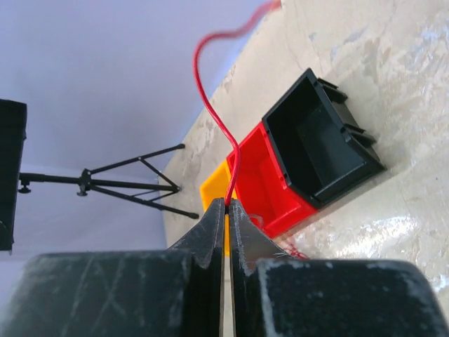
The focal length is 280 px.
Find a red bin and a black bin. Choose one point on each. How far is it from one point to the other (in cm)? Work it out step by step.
Red bin: at (264, 194), depth: about 55.5 cm
Black bin: at (326, 156), depth: about 45.6 cm
Offset across the image: about 11.6 cm
Depth offset = 55.5 - 45.6 = 9.9 cm
Distance = sqrt(offset across the image^2 + depth offset^2) = sqrt(11.6^2 + 9.9^2) = 15.3 cm
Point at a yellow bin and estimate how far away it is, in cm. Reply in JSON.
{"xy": [214, 187], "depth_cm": 63.9}
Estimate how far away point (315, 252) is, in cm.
46.1
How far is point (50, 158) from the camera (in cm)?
92.6
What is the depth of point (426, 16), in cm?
36.0
